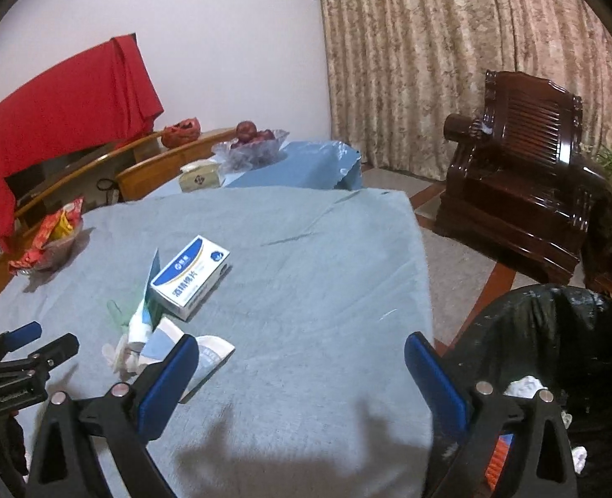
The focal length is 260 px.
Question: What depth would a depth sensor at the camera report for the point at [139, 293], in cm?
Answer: 32.1 cm

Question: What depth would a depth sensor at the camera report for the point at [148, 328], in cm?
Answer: 21.2 cm

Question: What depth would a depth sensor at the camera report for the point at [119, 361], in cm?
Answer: 18.6 cm

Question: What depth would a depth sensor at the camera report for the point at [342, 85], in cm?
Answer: 211.7 cm

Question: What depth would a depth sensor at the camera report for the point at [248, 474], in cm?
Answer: 12.8 cm

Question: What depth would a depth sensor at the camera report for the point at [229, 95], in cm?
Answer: 165.5 cm

